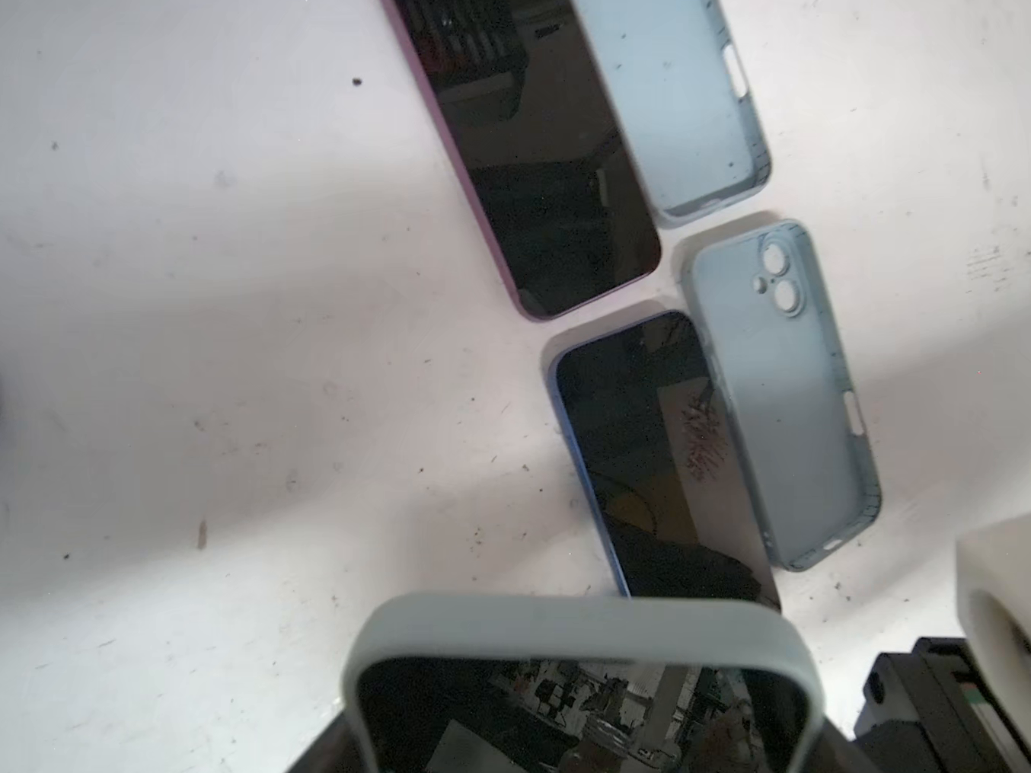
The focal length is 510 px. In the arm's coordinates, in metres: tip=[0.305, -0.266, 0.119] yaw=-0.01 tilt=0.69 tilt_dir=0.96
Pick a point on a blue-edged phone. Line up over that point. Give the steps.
Blue-edged phone: pixel (664, 461)
Going straight down, the gripper lands at: (576, 724)
Error right in the image ≈ 0.083 m
Error up in the image ≈ 0.050 m
Image right, in the arm's axes = (cos(yaw), sin(yaw)) = (cos(-0.01), sin(-0.01)) = (1.000, -0.010)
Image up, in the arm's axes = (-sin(yaw), cos(yaw)) = (0.010, 1.000)
Move = error right × image right + error up × image up = 0.083 × (1.000, -0.010) + 0.050 × (0.010, 1.000) = (0.084, 0.049) m
New position = tip + move = (0.305, -0.266) + (0.084, 0.049) = (0.389, -0.217) m
Distance to move = √(0.084² + 0.049²) = 0.097 m
Lined up to begin with (within 0.02 m)? 0.097 ≥ 0.02, so no
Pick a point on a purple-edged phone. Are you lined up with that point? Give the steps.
Purple-edged phone: pixel (527, 145)
Going straight down, the gripper lands at: (576, 724)
Error right in the image ≈ 0.020 m (measured in the arm's xy plane; from this camera angle, the point appears left of the landing spot)
Error up in the image ≈ 0.163 m
Image right, in the arm's axes = (cos(yaw), sin(yaw)) = (cos(-0.01), sin(-0.01)) = (1.000, -0.010)
Image up, in the arm's axes = (-sin(yaw), cos(yaw)) = (0.010, 1.000)
Move = error right × image right + error up × image up = 0.020 × (1.000, -0.010) + 0.163 × (0.010, 1.000) = (0.022, 0.163) m
New position = tip + move = (0.305, -0.266) + (0.022, 0.163) = (0.327, -0.103) m
Distance to move = √(0.022² + 0.163²) = 0.164 m
Lined up (within 0.02 m)? 0.164 ≥ 0.02, so no
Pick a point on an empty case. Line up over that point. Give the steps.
Empty case: pixel (790, 400)
Going straight down, the gripper lands at: (576, 724)
Error right in the image ≈ 0.159 m
Error up in the image ≈ 0.079 m
Image right, in the arm's axes = (cos(yaw), sin(yaw)) = (cos(-0.01), sin(-0.01)) = (1.000, -0.010)
Image up, in the arm's axes = (-sin(yaw), cos(yaw)) = (0.010, 1.000)
Move = error right × image right + error up × image up = 0.159 × (1.000, -0.010) + 0.079 × (0.010, 1.000) = (0.160, 0.077) m
New position = tip + move = (0.305, -0.266) + (0.160, 0.077) = (0.465, -0.189) m
Distance to move = √(0.160² + 0.077²) = 0.178 m
Lined up to begin with (within 0.02 m)? 0.178 ≥ 0.02, so no
